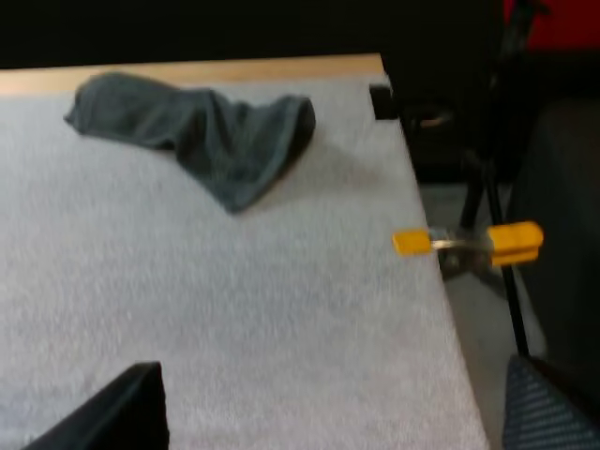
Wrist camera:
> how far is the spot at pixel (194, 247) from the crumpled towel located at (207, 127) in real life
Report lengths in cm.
13.9 cm
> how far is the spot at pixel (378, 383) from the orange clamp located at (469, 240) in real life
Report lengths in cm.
18.6 cm
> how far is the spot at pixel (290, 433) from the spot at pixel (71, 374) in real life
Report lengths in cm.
17.5 cm
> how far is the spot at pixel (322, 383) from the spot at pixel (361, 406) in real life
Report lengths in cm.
3.3 cm
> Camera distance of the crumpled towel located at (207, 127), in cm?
59.1 cm
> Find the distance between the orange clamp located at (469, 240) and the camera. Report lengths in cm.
54.3 cm
